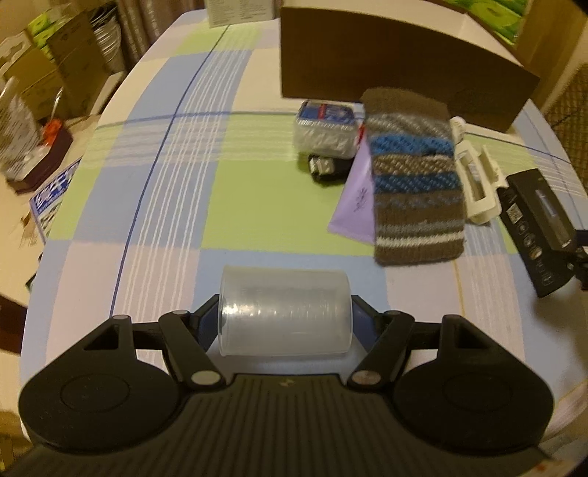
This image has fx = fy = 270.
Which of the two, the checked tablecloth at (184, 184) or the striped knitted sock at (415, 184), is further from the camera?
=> the checked tablecloth
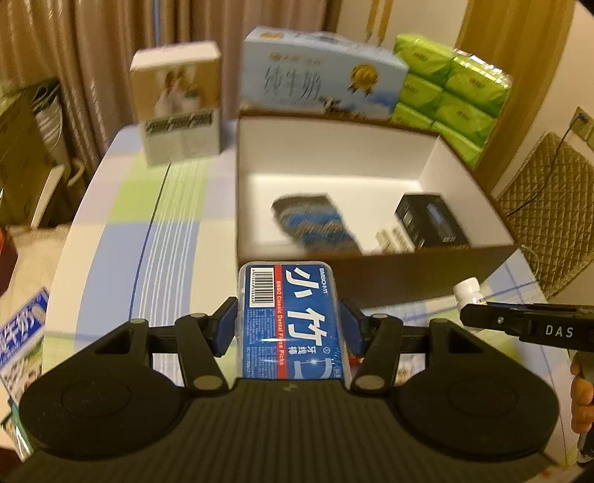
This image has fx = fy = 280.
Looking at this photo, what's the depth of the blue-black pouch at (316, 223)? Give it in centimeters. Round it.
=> 35 cm
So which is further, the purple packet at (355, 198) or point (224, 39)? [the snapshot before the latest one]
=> point (224, 39)
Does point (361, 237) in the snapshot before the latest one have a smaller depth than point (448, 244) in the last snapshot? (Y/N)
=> Y
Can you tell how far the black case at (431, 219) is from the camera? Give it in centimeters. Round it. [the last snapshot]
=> 37 cm
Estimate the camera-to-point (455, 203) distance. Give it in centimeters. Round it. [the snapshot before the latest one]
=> 20 cm
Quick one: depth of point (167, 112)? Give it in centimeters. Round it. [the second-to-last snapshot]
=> 30 cm
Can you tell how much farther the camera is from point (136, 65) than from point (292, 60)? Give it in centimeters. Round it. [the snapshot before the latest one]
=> 11 cm
